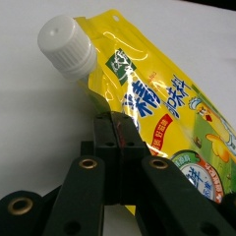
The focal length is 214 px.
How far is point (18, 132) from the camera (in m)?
0.14
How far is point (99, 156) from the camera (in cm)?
8.3
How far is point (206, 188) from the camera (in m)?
0.11
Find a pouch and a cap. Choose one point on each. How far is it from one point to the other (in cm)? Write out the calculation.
Pouch: pixel (177, 112), depth ≈ 14.0 cm
Cap: pixel (66, 46), depth ≈ 9.8 cm
Difference across the image ≈ 7.5 cm
Depth difference = 14.0 - 9.8 = 4.2 cm
Straight-line distance = √(difference across the image² + depth difference²) = √(7.5² + 4.2²) = 8.6 cm
